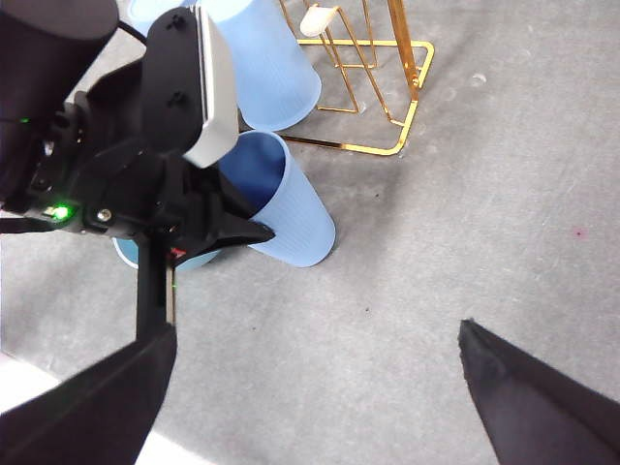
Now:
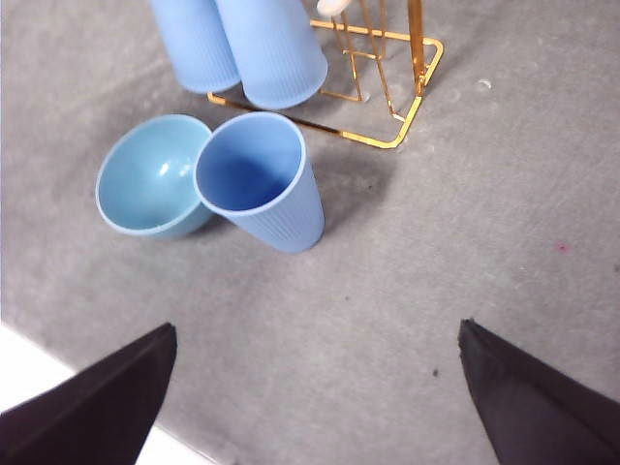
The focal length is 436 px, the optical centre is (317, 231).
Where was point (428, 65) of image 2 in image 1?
[421, 67]
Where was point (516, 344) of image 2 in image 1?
[544, 337]
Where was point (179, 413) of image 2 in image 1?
[217, 442]
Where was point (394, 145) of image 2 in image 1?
[396, 151]
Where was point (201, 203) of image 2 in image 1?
hidden
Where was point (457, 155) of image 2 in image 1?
[460, 153]
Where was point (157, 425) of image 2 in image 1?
[196, 457]
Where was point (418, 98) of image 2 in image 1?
[414, 101]
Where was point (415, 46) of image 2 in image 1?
[403, 50]
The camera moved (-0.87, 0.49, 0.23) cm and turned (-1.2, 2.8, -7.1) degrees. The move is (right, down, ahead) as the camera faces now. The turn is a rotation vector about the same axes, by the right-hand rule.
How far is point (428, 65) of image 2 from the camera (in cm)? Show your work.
Match in image 1: (421, 67)
Lens distortion: small
Without the rotation = (421, 67) rotated by (1.2, -2.8, 7.1) degrees = (419, 71)
Parallax in x = 419 - 428 = -9 px, too small to triangulate
Depth ≈ 42.3 cm
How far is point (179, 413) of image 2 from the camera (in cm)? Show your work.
Match in image 1: (217, 442)
Lens distortion: small
Without the rotation = (217, 442) rotated by (1.2, -2.8, 7.1) degrees = (170, 418)
Parallax in x = 170 - 179 = -9 px, too small to triangulate
Depth ≈ 35.0 cm
